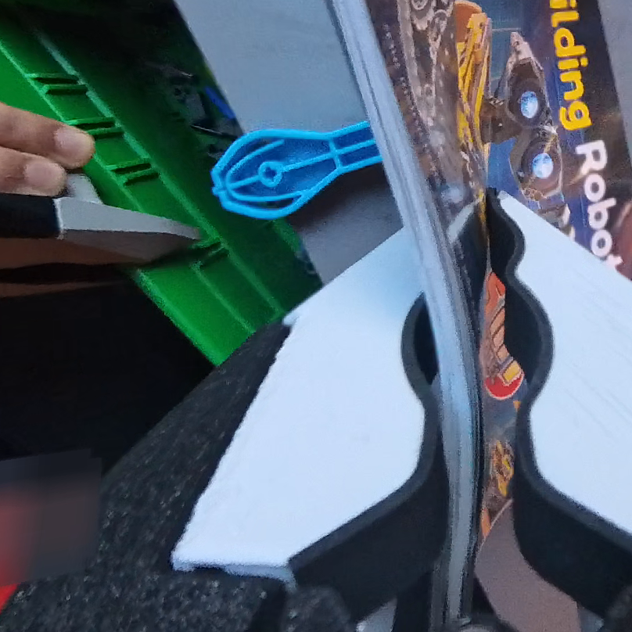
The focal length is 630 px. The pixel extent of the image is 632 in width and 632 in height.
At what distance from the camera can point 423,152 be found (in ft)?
0.286

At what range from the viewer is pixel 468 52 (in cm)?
10.4

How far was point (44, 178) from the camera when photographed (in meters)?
0.246

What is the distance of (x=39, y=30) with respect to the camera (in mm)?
294

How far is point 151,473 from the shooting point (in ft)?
0.267

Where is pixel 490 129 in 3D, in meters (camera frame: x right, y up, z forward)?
(0.035, 0.038, 0.119)

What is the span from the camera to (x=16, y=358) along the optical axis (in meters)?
0.395

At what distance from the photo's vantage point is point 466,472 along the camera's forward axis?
9.5 cm

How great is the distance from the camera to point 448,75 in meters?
0.096

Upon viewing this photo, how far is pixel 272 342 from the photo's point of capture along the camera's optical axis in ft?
0.318
